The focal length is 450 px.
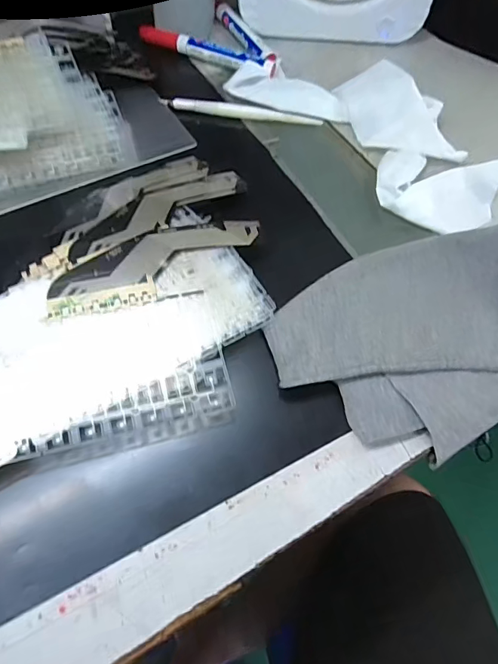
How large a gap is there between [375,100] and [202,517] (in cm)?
37.2

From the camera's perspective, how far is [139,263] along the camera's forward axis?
28.2cm

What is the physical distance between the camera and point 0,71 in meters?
0.320

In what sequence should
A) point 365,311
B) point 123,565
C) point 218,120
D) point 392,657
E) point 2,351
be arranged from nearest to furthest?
1. point 123,565
2. point 2,351
3. point 365,311
4. point 218,120
5. point 392,657

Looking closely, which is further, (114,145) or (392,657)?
(392,657)

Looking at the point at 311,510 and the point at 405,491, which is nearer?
the point at 311,510

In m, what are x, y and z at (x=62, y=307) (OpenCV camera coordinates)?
(-0.109, -0.015, 0.263)

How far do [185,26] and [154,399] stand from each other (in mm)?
409

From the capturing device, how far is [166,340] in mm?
265

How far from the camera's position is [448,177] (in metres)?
0.374

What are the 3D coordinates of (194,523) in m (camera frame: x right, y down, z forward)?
(-0.029, 0.101, 0.238)

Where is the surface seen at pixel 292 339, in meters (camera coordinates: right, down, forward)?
(0.027, 0.005, 0.282)

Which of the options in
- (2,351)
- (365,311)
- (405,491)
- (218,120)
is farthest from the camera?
(405,491)

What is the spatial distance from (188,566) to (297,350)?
5.24 inches

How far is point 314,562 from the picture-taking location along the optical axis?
0.583 m

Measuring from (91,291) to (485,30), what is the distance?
504mm

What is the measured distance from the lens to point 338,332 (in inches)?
11.27

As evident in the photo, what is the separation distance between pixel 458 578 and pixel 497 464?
660 mm

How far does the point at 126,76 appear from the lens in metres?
0.406

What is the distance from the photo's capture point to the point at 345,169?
1.270ft

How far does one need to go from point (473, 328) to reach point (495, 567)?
1.034 meters

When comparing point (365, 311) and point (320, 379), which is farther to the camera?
point (365, 311)

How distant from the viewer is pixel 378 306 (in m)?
0.296
